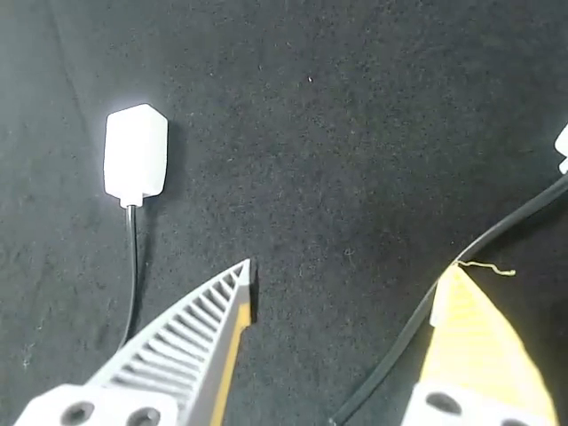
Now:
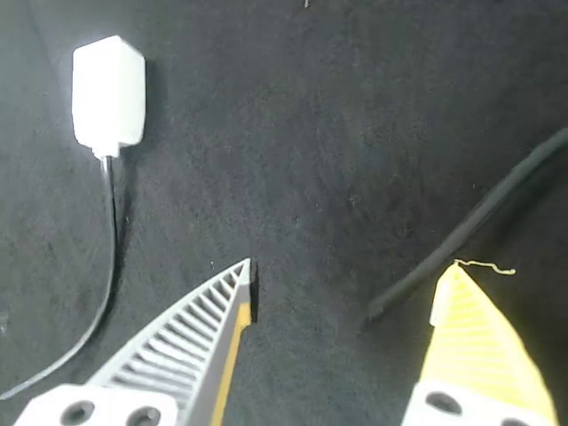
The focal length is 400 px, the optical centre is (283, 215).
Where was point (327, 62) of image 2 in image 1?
[328, 129]
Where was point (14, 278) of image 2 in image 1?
[40, 321]
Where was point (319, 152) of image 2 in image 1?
[322, 206]
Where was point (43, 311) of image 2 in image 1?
[66, 353]
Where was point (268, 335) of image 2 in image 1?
[276, 375]
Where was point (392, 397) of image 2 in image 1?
out of view
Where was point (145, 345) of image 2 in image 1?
on the gripper
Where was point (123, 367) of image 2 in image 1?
on the gripper
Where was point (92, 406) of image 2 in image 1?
on the gripper
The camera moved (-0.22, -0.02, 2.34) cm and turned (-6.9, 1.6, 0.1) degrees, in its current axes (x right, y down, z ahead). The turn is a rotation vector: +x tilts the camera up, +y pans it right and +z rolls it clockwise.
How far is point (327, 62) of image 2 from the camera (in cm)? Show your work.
In image 1: (328, 129)
Lens distortion: small
With the camera's turn undone = (328, 129) rotated by (6.9, -1.6, -0.1) degrees = (318, 77)
Disparity in y = 77 − 62 = 15 px
Pixels from centre = 77 − 215 = -138 px
Depth = (focal length × move down − pixels from centre × move ahead) / disparity = (400 × (-0.02) − (-138) × 2.34) / 15 = (-8 − (-322.92)) / 15 = 314.92 / 15 = 21.0 cm
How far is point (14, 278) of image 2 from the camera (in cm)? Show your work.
In image 1: (40, 321)
Lens distortion: small
With the camera's turn undone = (40, 321) rotated by (6.9, -1.6, -0.1) degrees = (31, 273)
Disparity in x = 31 − 14 = 17 px
Pixels from centre = 31 − 283 = -252 px
Depth = (focal length × move right − pixels from centre × move ahead) / disparity = (400 × (-0.22) − (-252) × 2.34) / 17 = (-88 − (-589.68)) / 17 = 501.68 / 17 = 29.5 cm
